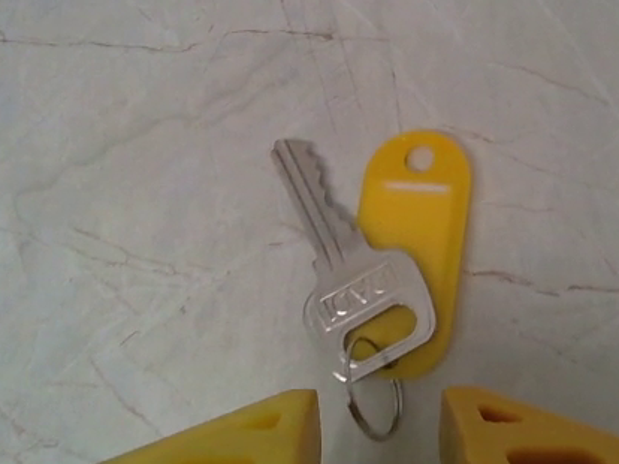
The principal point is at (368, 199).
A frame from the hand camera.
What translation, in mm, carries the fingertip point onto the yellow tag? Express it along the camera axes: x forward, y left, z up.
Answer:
24, -8, 38
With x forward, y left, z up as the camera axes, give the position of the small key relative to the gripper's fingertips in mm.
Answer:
22, 2, 19
